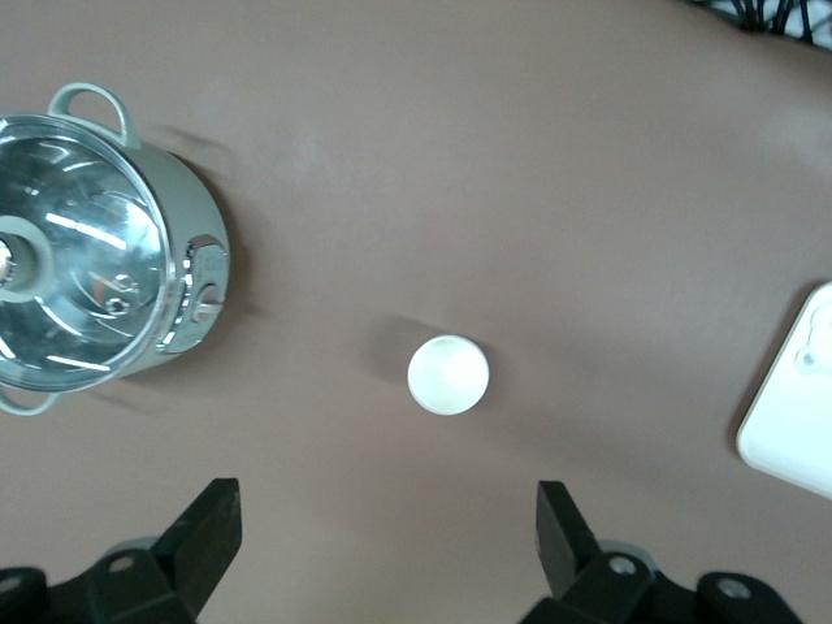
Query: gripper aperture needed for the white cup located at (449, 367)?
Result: about 8 centimetres
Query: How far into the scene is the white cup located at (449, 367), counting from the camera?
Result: about 50 centimetres
